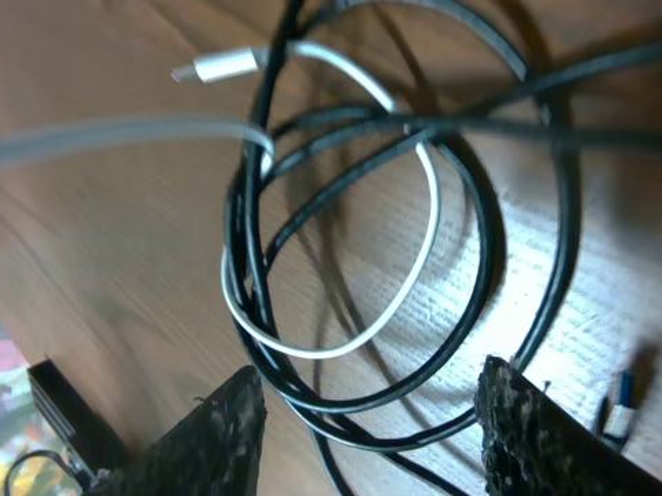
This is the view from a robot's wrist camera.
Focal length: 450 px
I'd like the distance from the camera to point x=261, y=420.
Around 9.6 cm.
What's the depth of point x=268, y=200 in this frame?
Around 19.4 cm.
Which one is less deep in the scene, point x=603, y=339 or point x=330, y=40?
Point x=603, y=339.
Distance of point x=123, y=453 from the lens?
Around 43.3 cm.
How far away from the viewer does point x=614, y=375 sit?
Around 12.1 cm.
